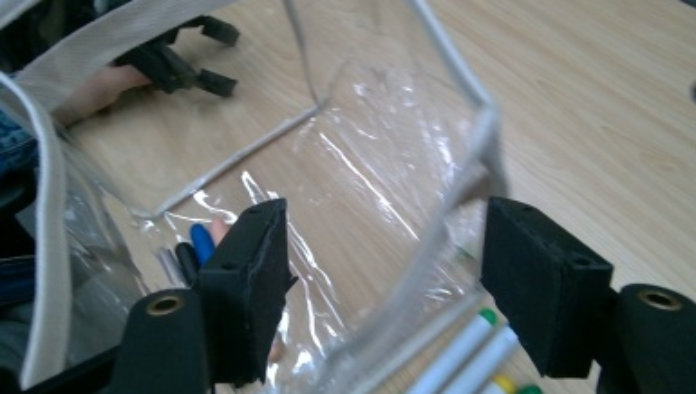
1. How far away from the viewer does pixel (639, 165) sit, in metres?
0.335 m
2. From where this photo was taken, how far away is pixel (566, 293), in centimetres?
7.0 cm
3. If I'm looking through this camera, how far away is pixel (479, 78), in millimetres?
402 mm
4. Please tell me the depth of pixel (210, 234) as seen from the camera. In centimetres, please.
35.1 cm
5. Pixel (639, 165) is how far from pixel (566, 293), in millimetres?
343 mm
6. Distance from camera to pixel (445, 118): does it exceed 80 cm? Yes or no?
no
